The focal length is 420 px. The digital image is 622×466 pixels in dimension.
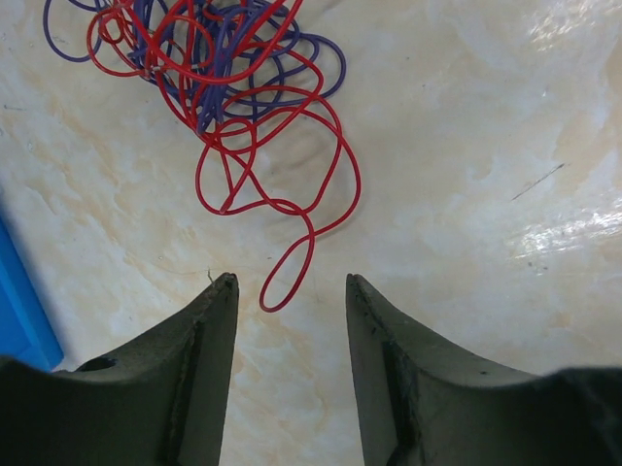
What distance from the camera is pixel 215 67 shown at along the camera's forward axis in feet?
0.534

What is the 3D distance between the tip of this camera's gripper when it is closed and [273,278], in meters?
0.064

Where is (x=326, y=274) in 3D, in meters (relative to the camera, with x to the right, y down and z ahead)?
(0.007, 0.020, 0.201)

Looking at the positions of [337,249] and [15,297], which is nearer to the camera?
[337,249]

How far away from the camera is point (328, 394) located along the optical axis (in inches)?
8.99

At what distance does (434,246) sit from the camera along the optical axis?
0.179m

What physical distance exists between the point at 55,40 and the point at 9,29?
1.27 inches

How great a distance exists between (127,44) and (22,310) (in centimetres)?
18.9

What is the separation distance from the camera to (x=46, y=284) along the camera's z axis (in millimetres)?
279

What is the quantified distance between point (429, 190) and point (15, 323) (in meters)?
0.261

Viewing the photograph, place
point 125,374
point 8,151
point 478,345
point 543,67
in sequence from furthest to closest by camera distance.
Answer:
1. point 8,151
2. point 478,345
3. point 543,67
4. point 125,374

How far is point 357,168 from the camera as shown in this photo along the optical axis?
175 millimetres

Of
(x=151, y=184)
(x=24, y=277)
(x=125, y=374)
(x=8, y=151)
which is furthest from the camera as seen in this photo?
(x=24, y=277)

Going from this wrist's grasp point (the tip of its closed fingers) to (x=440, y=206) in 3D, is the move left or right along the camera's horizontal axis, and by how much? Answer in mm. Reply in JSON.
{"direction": "right", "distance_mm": 59}

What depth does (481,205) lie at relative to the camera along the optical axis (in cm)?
16.6

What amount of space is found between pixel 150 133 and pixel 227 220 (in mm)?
58

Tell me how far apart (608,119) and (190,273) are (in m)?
0.197

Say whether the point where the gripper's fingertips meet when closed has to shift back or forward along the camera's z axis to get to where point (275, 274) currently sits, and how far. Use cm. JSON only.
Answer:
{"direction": "forward", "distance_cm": 6.2}

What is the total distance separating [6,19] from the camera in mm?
210

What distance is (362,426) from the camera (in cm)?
12.3

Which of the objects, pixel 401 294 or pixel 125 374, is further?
pixel 401 294

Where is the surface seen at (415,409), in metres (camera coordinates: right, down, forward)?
(0.017, 0.029, 0.068)

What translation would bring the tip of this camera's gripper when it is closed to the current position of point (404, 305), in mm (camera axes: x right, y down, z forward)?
(49, 14, 44)

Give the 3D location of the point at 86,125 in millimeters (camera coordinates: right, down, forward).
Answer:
(-120, -57, 217)

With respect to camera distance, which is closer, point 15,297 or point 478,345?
point 478,345

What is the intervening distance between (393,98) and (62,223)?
21.0 centimetres

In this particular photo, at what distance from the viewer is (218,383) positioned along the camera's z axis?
0.110 m
